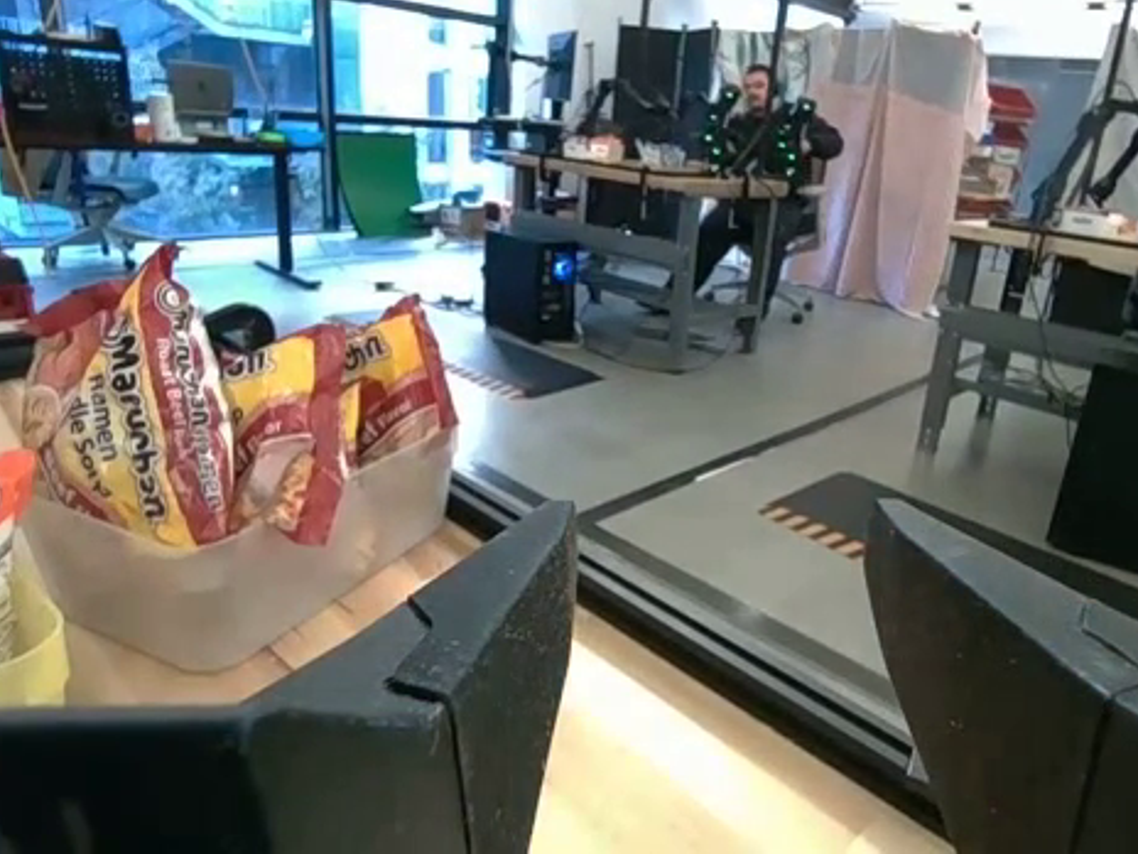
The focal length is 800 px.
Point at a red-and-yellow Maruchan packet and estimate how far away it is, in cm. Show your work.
Position in the image: (138, 452)
Endpoints: (137, 278), (137, 533)
Size in pixels = 533 − 278 = 255 px
Physical size ≈ 10.7 cm
Distance from the camera = focal length × physical size ÷ size in pixels = 800 × 10.7 ÷ 255 = 33.6 cm
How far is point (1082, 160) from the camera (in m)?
2.712
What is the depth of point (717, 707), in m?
0.339
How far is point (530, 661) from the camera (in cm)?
8.2
